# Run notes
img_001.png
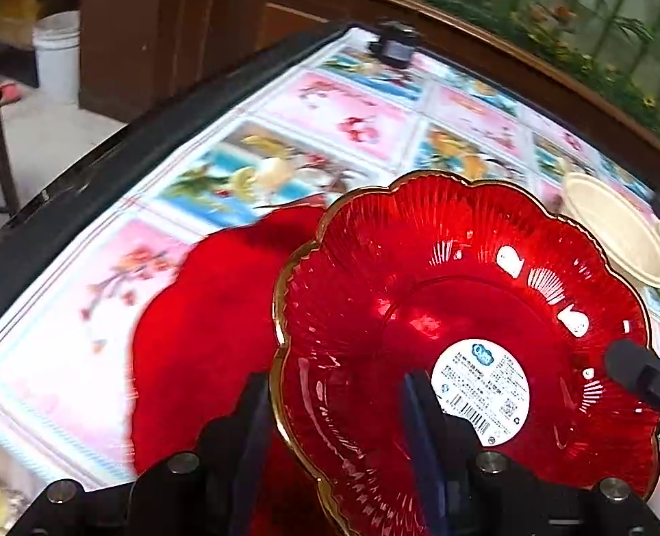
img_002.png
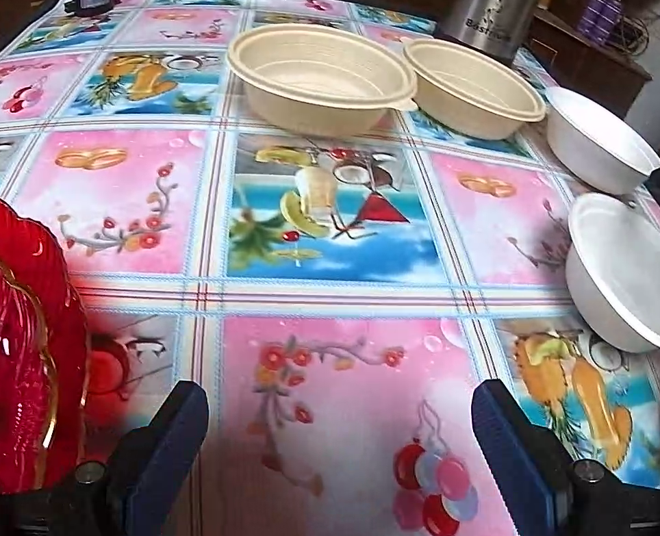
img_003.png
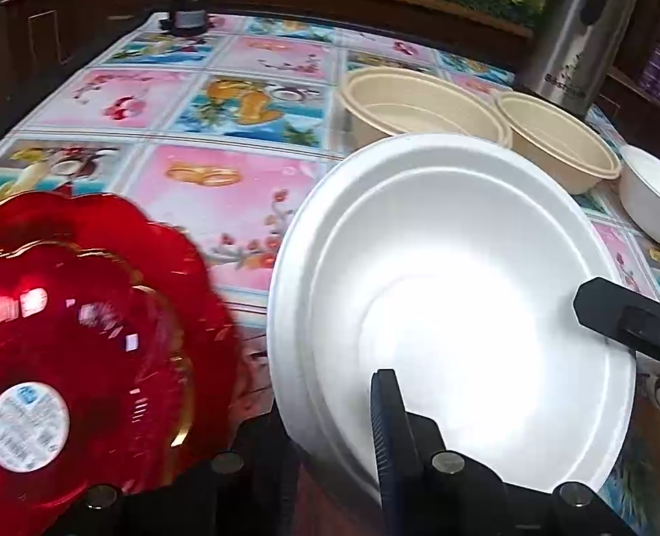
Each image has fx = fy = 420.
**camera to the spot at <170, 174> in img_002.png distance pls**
About 25.0 centimeters.

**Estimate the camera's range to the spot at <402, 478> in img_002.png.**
That's 16.1 centimeters.

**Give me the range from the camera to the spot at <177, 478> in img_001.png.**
I'd say 7.3 centimeters.

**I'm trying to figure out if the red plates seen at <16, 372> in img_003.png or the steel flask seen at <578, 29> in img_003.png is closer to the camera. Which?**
The red plates are closest.

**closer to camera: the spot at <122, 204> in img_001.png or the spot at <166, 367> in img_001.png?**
The nearer one is the spot at <166, 367> in img_001.png.

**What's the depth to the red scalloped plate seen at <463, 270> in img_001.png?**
The camera is 17.9 centimeters from the red scalloped plate seen at <463, 270> in img_001.png.

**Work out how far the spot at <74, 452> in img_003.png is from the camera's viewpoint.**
That's 13.9 centimeters.

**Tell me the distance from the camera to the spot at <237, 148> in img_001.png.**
The depth is 31.1 centimeters.

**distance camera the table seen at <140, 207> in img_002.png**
22.9 centimeters.

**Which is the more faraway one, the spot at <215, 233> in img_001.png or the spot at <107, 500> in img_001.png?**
It's the spot at <215, 233> in img_001.png.

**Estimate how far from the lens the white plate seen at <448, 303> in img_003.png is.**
I'd estimate 15.2 centimeters.

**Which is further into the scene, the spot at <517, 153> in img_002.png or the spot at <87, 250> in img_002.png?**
The spot at <517, 153> in img_002.png is further.

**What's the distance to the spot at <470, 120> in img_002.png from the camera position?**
33.0 centimeters or so.

